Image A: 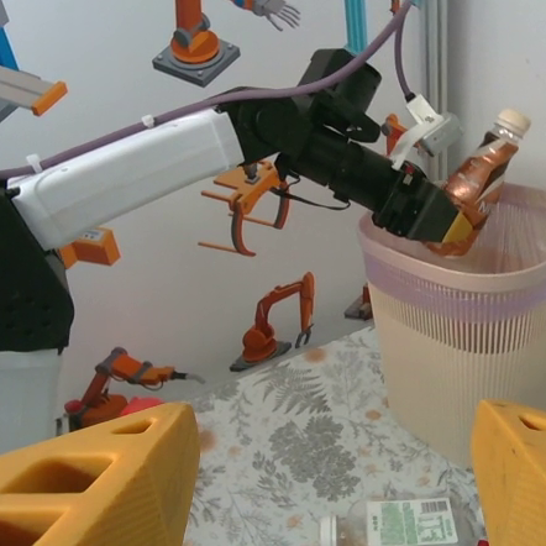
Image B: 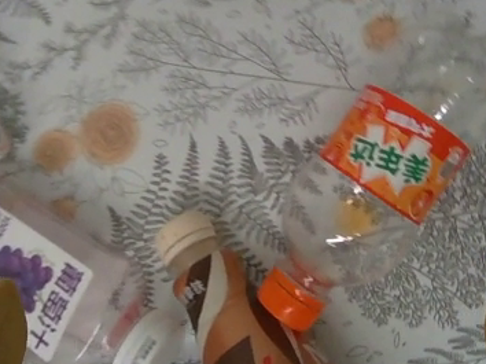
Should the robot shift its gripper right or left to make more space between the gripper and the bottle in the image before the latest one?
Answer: left
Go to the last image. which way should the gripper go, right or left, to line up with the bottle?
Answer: right
